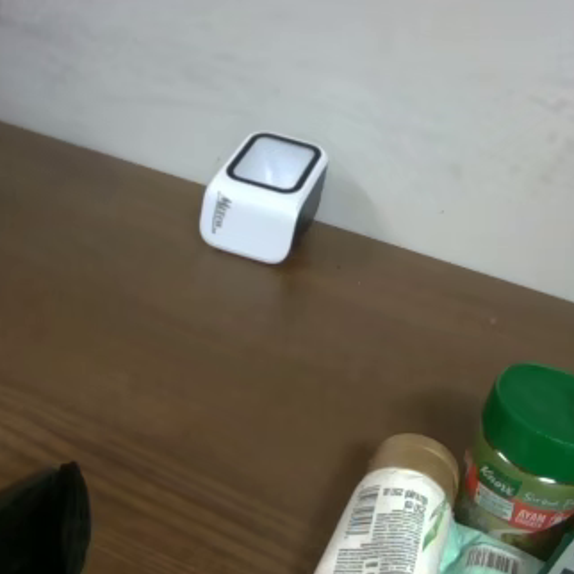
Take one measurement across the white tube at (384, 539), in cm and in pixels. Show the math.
Actual size ≈ 5.0 cm
Edge pixels: (340, 517), (441, 567)
Size in pixels = √((441 − 340)² + (567 − 517)²) = 113 px
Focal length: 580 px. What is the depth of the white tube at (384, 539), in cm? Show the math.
Depth = focal length × actual size / size in pixels = 580 × 5.0 / 113 = 25.7 cm
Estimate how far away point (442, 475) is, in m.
0.28
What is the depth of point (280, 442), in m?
0.35
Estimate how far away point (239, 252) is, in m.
0.54
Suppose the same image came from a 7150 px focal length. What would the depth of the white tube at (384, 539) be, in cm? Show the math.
Depth = focal length × actual size / size in pixels = 7150 × 5.0 / 113 = 316.4 cm
